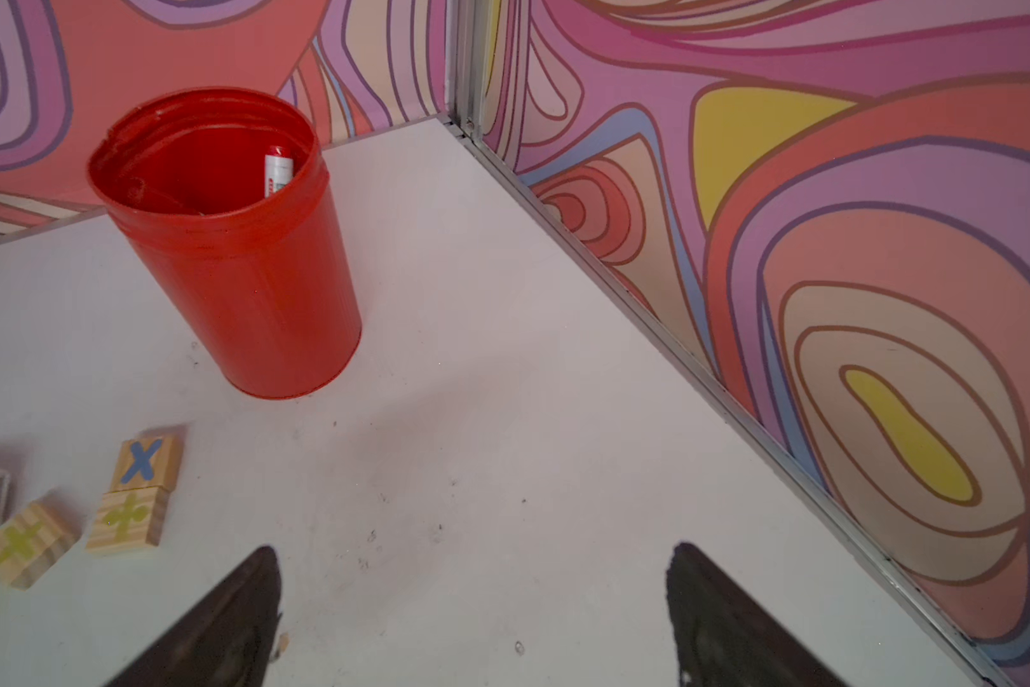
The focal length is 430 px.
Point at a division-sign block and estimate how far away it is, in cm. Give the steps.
Pixel: (128, 525)
Opposite edges: (123, 491), (130, 549)
Apparent size = √((130 − 123)² + (549 − 491)²) = 58 px
Real size ≈ 3.2 cm
Depth = focal length × real size / apparent size = 430 × 3.2 / 58 = 23.7 cm
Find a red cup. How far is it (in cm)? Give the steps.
Pixel: (242, 252)
Opposite edges: (166, 292), (328, 176)
Apparent size = √((328 − 166)² + (292 − 176)²) = 199 px
Real size ≈ 9.9 cm
Depth = focal length × real size / apparent size = 430 × 9.9 / 199 = 21.4 cm
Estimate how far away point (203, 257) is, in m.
0.20
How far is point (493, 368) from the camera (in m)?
0.34
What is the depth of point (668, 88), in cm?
33.2
